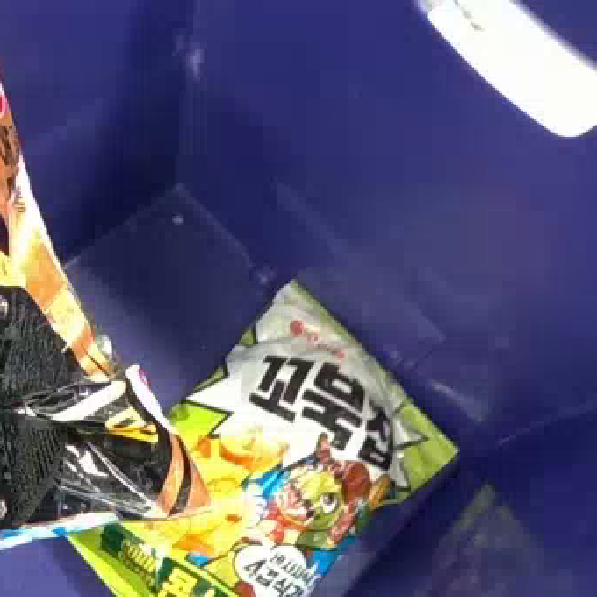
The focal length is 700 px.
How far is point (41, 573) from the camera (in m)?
0.38
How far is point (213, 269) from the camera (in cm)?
45.2
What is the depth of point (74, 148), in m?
0.35
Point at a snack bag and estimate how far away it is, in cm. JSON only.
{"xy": [301, 432], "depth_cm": 39.1}
